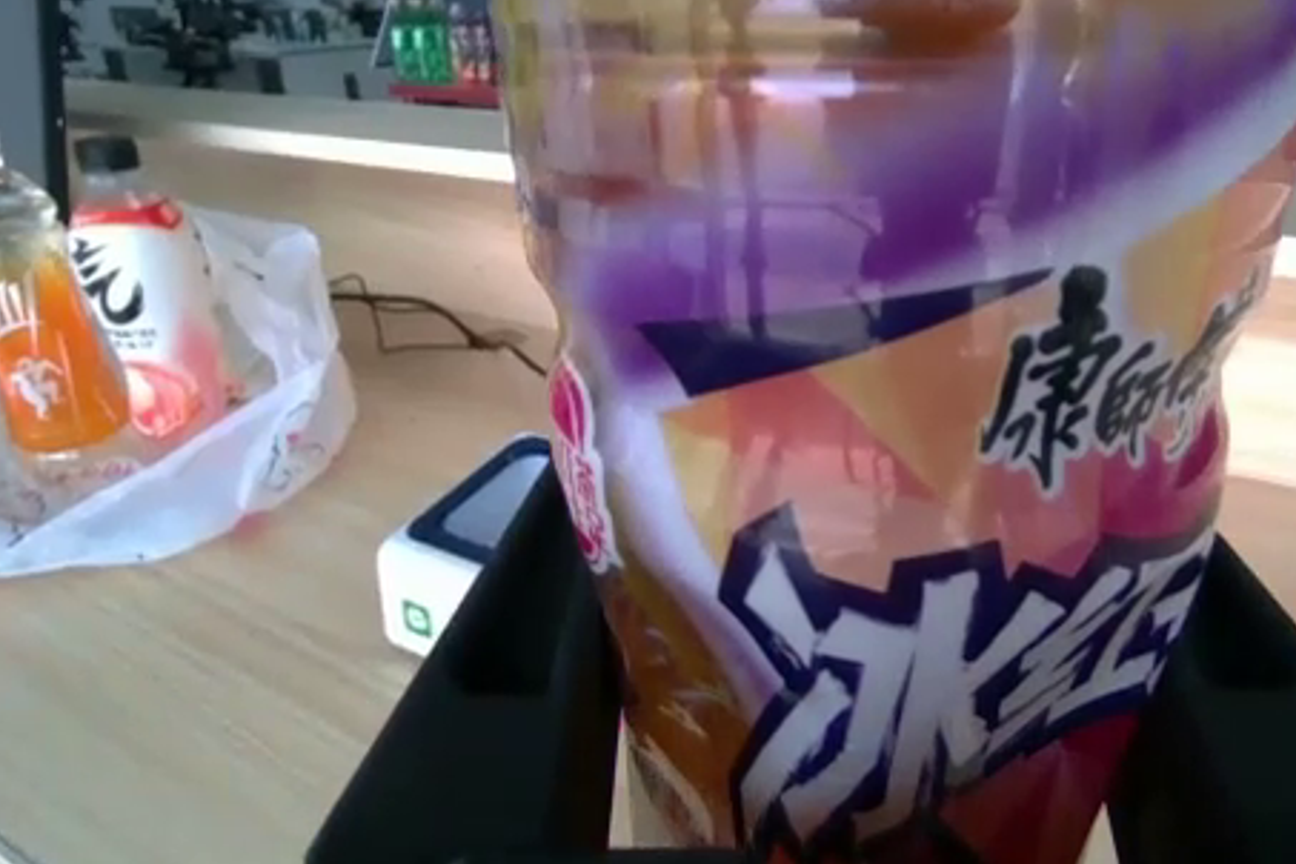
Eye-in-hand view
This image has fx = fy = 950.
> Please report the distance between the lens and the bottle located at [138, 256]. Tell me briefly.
I'd estimate 51.4 centimeters.
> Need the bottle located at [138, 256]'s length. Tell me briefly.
I'd guess 16.5 centimeters.
